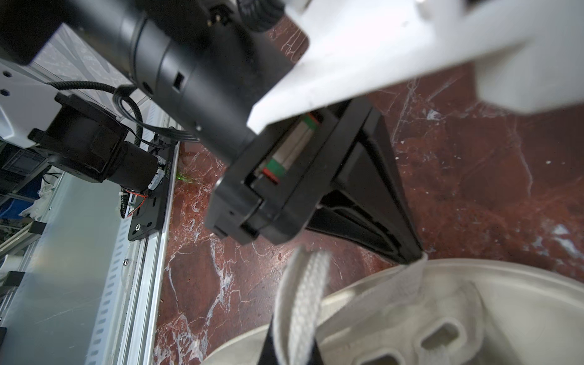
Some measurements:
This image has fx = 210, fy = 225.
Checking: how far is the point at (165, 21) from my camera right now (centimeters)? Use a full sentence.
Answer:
The point at (165, 21) appears at a camera distance of 7.8 cm.
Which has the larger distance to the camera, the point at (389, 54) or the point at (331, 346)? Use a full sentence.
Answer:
Of the point at (389, 54) and the point at (331, 346), the one with the larger depth is the point at (331, 346).
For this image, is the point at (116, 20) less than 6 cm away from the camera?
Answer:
no
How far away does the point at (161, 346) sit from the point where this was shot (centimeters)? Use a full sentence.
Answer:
The camera's distance to the point at (161, 346) comes out to 22.7 cm.
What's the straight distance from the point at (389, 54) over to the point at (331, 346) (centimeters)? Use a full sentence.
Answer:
A straight line from the point at (389, 54) to the point at (331, 346) would be 11.3 cm long.
